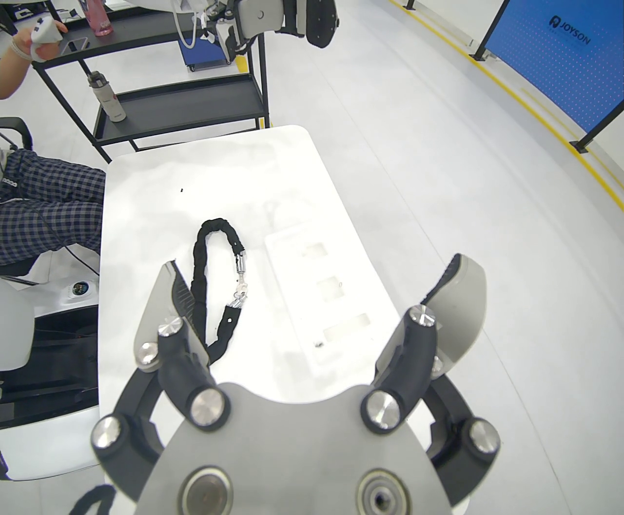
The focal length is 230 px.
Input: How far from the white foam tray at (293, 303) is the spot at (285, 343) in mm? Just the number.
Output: 83
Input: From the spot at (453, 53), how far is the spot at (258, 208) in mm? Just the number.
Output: 3052
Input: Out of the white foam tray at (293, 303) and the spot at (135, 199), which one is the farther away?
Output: spot at (135, 199)
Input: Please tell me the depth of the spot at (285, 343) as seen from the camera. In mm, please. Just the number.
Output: 467
